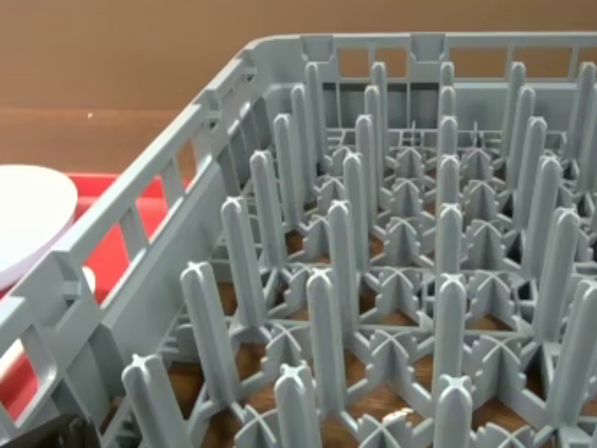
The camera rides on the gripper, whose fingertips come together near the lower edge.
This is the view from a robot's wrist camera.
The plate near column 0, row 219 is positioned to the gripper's left.
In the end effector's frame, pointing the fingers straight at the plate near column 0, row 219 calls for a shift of 0.281 metres left and 0.099 metres down.
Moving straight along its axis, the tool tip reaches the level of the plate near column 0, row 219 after 0.326 metres.
